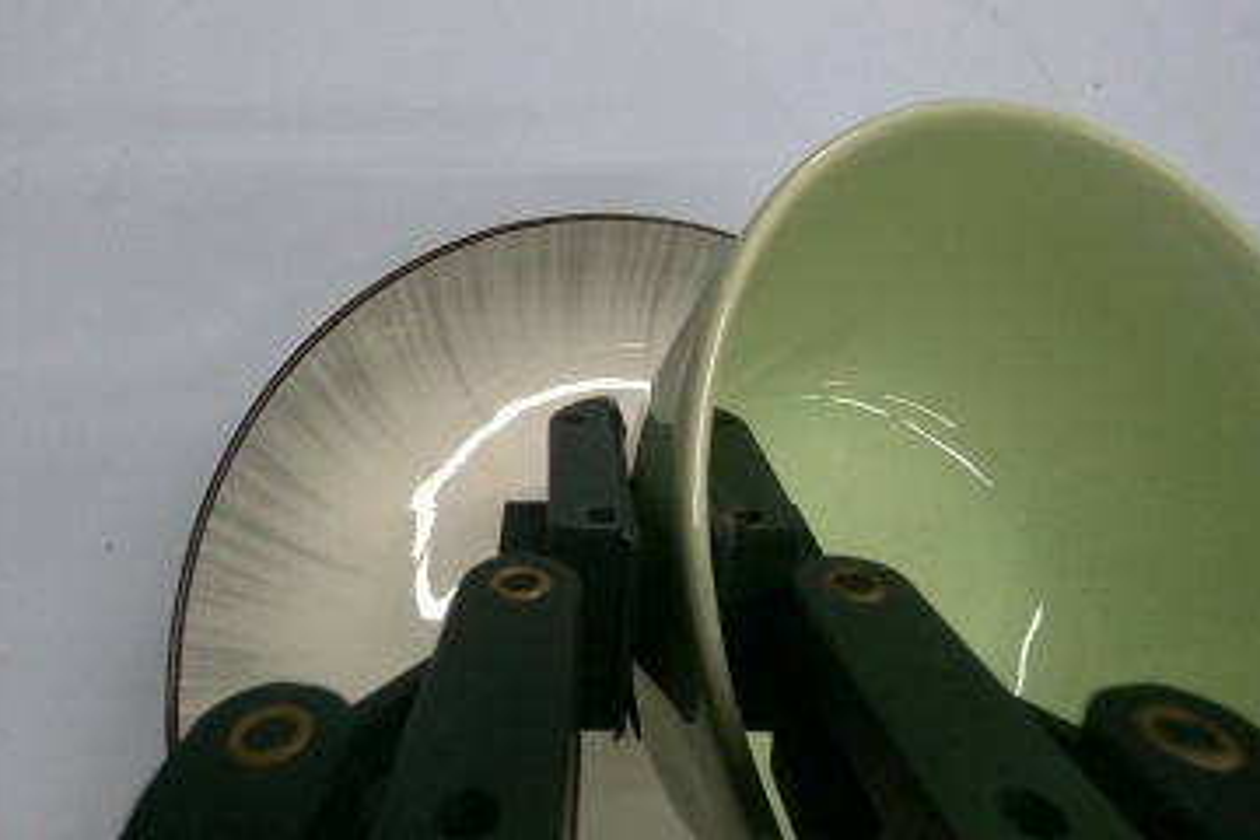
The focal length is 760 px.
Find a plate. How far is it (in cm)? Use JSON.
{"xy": [390, 439], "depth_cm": 15.4}
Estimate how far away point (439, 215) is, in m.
0.194
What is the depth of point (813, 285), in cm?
13.4
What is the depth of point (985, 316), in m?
0.148
